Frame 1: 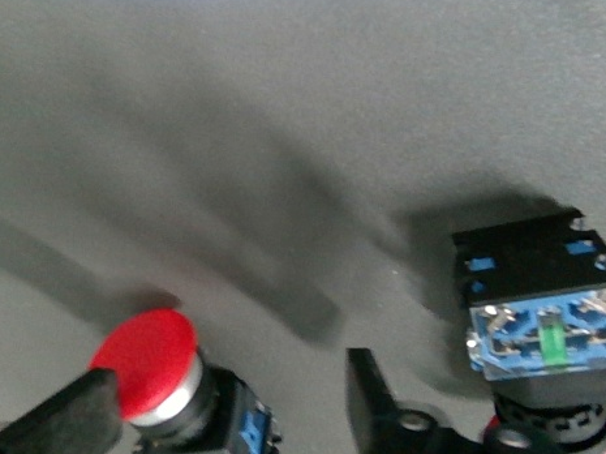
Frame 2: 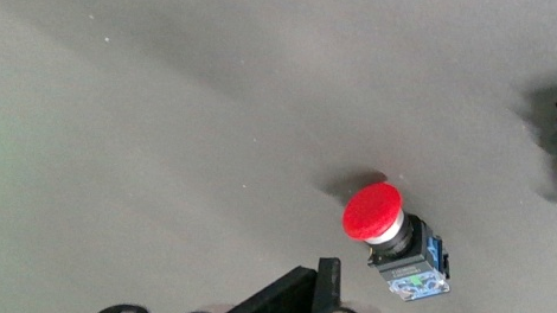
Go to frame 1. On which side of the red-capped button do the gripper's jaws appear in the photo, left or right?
Right.

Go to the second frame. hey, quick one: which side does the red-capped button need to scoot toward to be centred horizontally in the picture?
Left.

